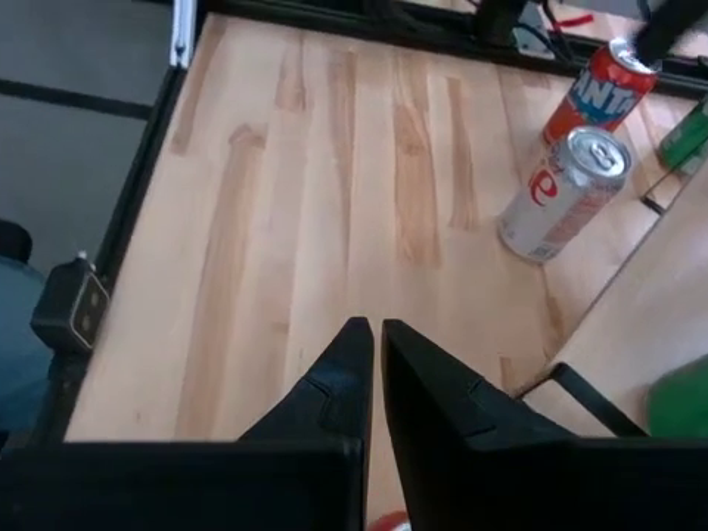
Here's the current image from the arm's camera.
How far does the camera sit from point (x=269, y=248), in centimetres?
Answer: Maybe 41.9 centimetres.
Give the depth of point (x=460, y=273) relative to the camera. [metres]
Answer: 0.444 metres.
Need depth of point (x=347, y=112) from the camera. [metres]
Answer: About 0.530 metres from the camera.
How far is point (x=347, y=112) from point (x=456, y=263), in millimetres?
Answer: Roughly 212 millimetres.
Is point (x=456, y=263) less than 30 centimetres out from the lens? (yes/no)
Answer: no
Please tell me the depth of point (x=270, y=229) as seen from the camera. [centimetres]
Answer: I'd say 43.0 centimetres.
